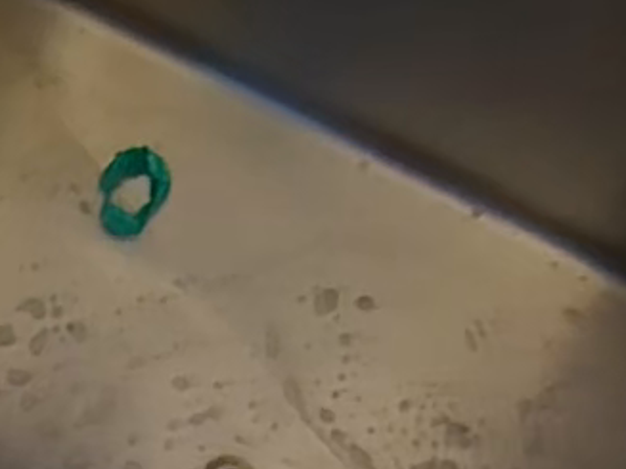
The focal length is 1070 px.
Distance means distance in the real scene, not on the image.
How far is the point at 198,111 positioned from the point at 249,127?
0.111 ft

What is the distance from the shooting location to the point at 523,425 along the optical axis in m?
0.693

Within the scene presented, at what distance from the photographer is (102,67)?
2.175ft

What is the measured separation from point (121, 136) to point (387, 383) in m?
0.225

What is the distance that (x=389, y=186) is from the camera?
0.681 m

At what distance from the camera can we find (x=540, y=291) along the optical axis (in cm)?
70.0

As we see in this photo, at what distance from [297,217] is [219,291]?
2.64 inches

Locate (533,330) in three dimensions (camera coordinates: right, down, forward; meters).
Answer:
(0.134, 0.061, 0.698)

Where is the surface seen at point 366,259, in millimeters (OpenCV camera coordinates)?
(32, 16, 675)

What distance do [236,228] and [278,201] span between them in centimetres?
3.1

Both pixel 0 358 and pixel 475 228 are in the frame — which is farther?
pixel 475 228

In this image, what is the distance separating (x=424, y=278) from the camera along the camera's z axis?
68.4 centimetres

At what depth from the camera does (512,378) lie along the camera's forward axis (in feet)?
2.276

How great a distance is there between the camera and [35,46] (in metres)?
0.656

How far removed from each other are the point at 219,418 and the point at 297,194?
0.481 ft

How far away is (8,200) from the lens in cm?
64.0

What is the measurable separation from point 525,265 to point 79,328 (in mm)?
281

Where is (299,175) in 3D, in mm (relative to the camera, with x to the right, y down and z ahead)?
(-9, -36, 674)

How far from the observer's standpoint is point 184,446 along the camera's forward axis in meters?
0.646
